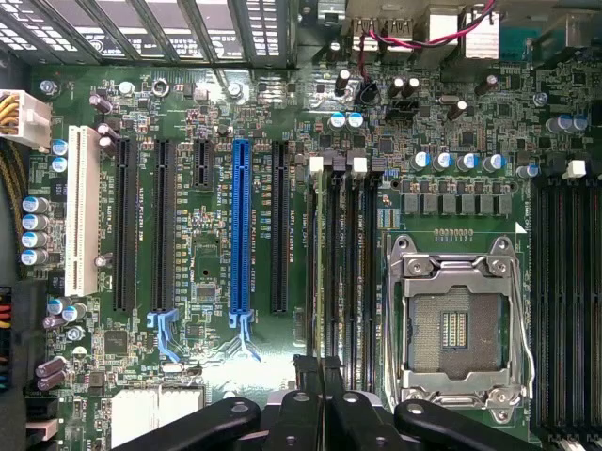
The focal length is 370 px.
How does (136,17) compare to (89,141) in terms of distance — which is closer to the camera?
(136,17)

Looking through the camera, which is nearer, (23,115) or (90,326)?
(23,115)

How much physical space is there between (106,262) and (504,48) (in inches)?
9.59

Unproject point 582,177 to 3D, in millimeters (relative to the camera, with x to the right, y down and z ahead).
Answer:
(151, -28, 195)

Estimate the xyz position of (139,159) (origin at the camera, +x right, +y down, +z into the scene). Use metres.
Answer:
(-0.087, -0.038, 0.200)

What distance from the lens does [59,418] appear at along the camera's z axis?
0.196 m

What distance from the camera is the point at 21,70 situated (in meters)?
0.196

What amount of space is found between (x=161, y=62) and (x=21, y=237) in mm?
119

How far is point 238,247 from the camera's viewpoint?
0.195 meters

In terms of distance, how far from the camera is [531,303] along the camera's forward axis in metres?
0.205

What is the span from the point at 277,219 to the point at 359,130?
0.221 ft

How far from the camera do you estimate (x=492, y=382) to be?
0.199 meters

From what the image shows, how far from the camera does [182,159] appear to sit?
0.202 meters

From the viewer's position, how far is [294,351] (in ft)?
0.659

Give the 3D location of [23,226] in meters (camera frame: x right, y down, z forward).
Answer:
(-0.147, -0.002, 0.194)

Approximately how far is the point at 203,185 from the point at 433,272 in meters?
0.132

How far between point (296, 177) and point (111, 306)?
0.402ft

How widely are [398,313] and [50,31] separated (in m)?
0.221

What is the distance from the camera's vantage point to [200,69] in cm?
20.3

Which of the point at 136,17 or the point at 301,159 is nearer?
the point at 136,17

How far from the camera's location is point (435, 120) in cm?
20.7
